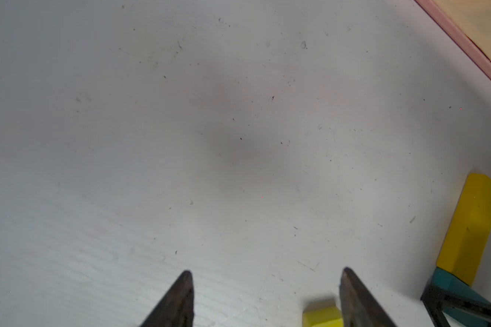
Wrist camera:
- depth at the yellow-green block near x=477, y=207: 8.8 in.
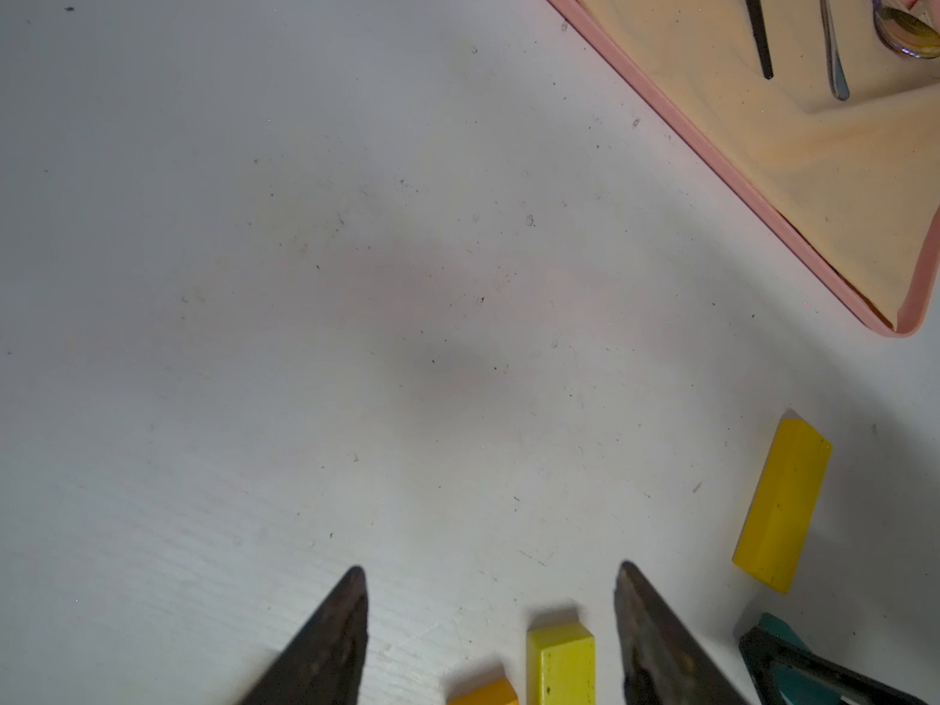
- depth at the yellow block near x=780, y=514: 9.0 in.
